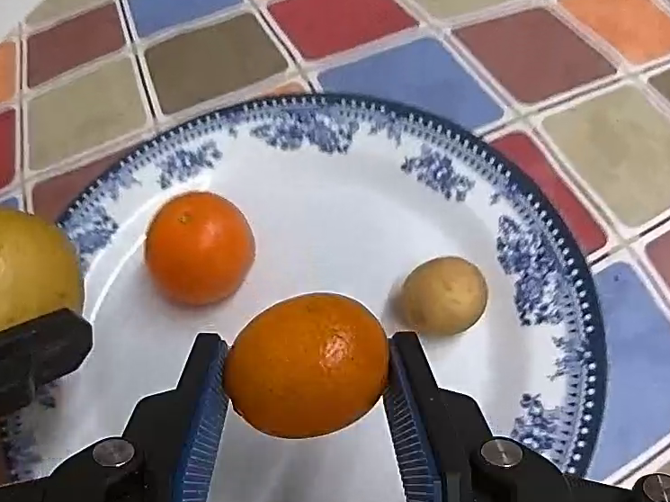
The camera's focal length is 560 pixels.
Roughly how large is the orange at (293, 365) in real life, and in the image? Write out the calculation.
Actual size ≈ 3.2 cm
Endpoints: (226, 365), (387, 365)
Apparent size = 387 - 226 = 161 px
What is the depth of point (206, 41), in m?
0.300
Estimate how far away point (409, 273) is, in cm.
19.7
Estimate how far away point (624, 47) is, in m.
0.258
